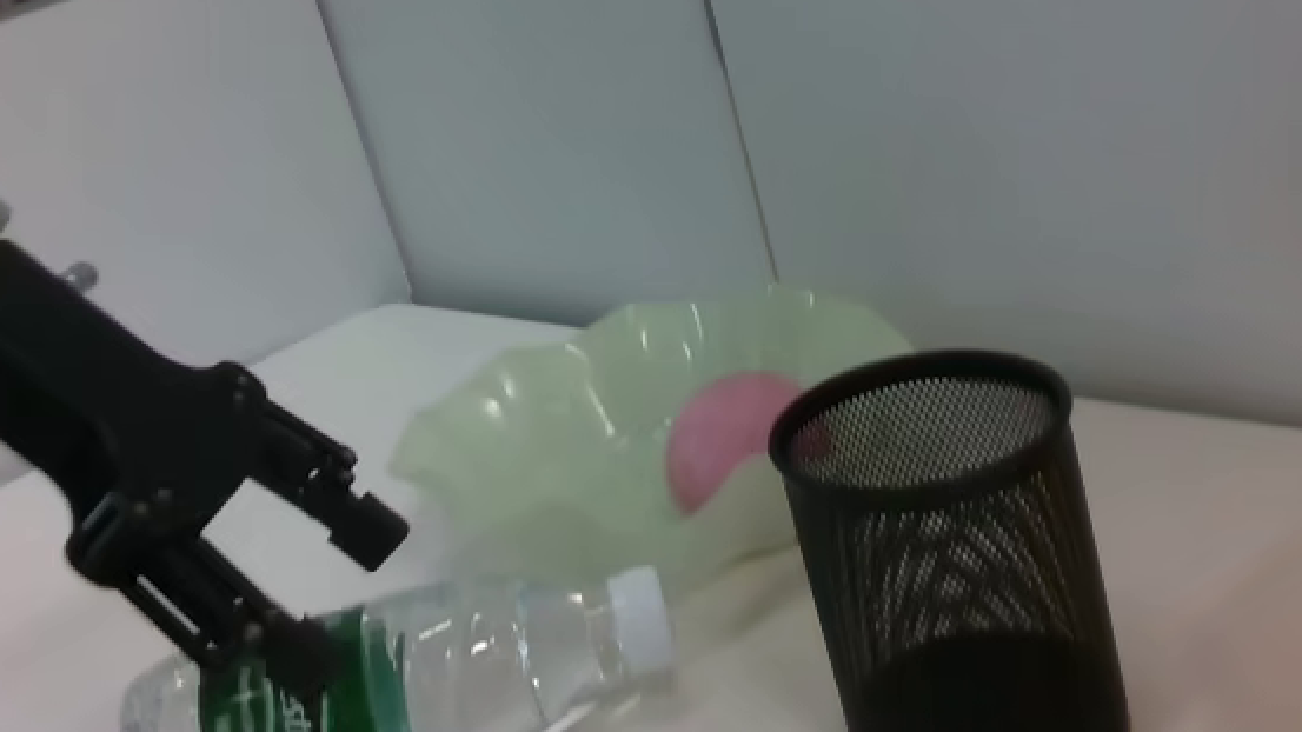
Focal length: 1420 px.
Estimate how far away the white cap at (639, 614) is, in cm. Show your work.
True size ≈ 3.3 cm
Edge pixels: (631, 571), (652, 675)
Size in the image = √((652 - 631)² + (675 - 571)²) = 106 px
Distance = focal length × true size / size in the image = 1420 × 3.3 / 106 = 44.2 cm
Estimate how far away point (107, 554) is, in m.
0.390
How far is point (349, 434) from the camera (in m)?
0.796
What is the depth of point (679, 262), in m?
0.790
